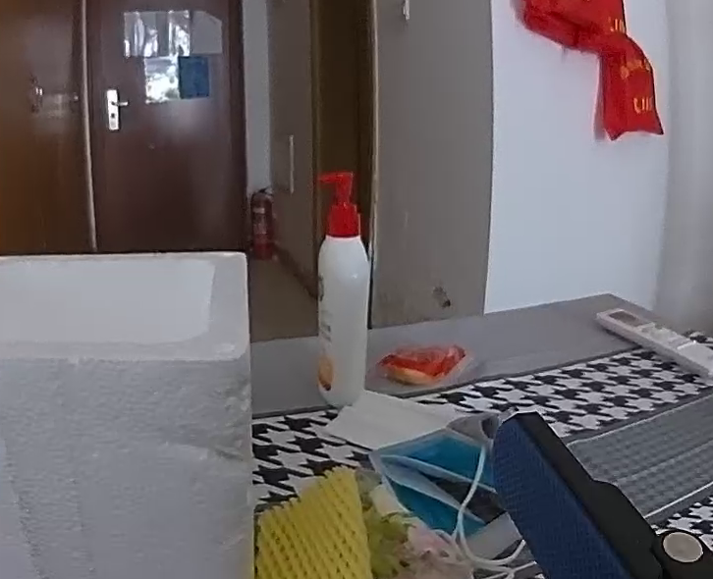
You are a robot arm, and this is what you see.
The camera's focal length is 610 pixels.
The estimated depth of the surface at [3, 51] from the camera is 4.3 ft.
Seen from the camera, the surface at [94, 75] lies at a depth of 11.1 ft.
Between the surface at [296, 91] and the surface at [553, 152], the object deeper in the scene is the surface at [296, 91].
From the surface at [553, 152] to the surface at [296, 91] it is 6.5 ft.
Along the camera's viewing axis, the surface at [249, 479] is 0.8 ft out.
